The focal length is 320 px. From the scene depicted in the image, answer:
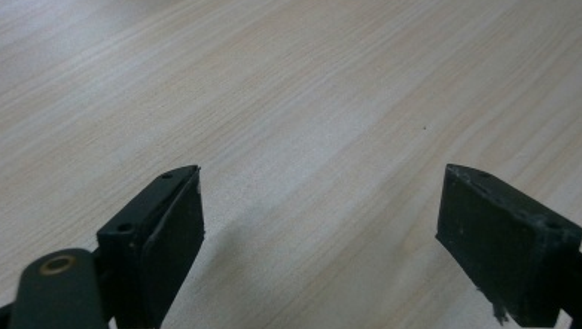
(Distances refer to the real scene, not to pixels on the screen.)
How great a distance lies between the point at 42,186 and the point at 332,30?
14.3 cm

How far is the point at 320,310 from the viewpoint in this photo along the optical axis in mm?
105

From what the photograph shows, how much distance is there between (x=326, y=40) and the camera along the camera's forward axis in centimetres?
15.6

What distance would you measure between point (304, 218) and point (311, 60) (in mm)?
76

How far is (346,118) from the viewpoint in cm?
13.7

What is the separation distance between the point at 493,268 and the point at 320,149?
73 mm

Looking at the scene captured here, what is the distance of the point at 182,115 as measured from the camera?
0.454 feet

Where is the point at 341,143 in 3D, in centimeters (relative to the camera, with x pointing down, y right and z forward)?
(-0.9, 2.1, 13.1)

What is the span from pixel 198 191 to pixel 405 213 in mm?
74

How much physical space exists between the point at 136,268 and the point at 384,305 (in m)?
0.079

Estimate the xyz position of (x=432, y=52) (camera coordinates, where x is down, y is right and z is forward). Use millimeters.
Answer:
(-54, 68, 152)

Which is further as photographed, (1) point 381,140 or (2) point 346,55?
(2) point 346,55

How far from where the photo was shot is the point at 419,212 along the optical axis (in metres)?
0.119

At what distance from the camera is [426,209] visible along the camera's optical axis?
0.119 metres

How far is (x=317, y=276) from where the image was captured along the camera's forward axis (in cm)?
11.0

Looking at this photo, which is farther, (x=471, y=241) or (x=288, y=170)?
(x=288, y=170)

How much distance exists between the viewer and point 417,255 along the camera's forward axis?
4.42 inches

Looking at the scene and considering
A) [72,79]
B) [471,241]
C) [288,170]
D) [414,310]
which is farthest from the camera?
[72,79]

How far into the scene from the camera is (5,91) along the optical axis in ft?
0.477

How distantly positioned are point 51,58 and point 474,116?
19.5 cm

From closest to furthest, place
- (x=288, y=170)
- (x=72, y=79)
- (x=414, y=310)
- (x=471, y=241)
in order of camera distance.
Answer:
(x=471, y=241), (x=414, y=310), (x=288, y=170), (x=72, y=79)

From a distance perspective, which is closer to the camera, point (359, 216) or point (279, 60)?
point (359, 216)

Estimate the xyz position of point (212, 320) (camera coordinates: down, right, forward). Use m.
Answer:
(0.050, -0.025, 0.104)
